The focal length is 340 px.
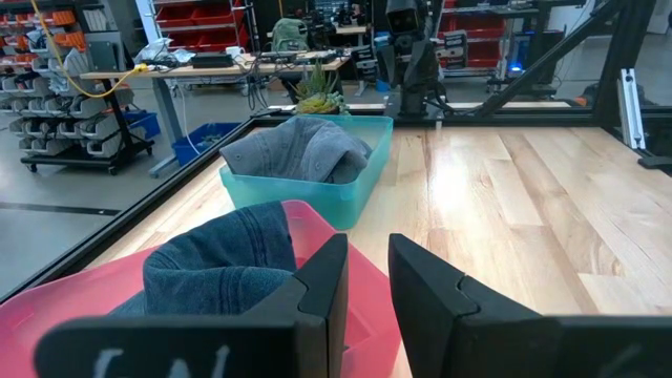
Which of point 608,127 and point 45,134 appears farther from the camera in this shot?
point 45,134

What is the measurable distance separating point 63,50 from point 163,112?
27.22 inches

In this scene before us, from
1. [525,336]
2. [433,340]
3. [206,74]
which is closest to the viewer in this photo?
[525,336]

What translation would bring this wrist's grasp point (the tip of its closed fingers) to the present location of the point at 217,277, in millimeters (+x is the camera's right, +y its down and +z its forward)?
(-76, 28, 76)

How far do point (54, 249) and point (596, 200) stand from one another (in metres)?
2.342

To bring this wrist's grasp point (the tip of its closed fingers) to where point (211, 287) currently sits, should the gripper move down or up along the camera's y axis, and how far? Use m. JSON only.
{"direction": "down", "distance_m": 0.033}

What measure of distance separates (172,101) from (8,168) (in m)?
1.542

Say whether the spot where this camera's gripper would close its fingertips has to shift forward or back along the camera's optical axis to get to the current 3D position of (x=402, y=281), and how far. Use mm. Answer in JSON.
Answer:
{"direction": "back", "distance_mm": 22}

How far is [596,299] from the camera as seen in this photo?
0.987 ft

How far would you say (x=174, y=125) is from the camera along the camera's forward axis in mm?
2736

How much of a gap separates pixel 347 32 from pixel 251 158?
3.255 meters

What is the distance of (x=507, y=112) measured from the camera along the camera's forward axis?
2.334ft

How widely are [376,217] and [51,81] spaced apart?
280.6cm

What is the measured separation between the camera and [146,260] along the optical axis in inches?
8.69

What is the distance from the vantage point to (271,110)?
2.755ft

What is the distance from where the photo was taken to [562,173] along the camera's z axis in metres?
0.509

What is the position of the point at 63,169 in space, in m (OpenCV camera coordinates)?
(-2.262, -0.187, 2.763)

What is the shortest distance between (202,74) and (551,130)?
1959 mm

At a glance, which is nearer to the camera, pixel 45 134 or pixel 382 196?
pixel 382 196

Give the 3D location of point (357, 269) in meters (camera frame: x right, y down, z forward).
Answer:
(0.015, 0.063, 0.281)

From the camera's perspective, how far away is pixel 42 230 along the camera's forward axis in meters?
1.990

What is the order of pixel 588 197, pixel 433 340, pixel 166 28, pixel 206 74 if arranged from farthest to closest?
pixel 166 28
pixel 206 74
pixel 588 197
pixel 433 340

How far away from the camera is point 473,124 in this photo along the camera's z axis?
0.715 meters

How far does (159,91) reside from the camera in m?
2.556

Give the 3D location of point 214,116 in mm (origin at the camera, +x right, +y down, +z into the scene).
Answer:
(-1212, -745, 3312)

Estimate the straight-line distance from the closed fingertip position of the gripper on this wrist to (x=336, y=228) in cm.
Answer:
30.6
